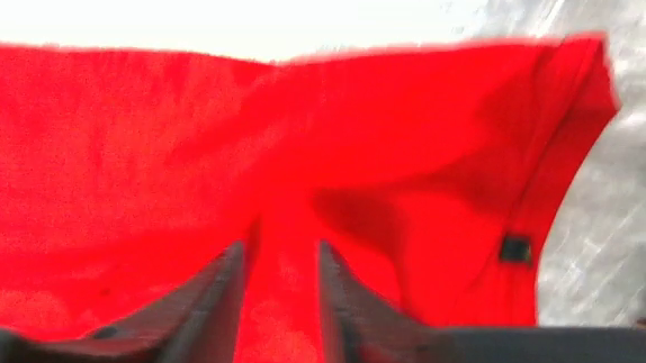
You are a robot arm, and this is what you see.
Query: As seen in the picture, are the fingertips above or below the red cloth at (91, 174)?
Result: below
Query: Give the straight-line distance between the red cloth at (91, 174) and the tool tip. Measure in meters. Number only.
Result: 0.15
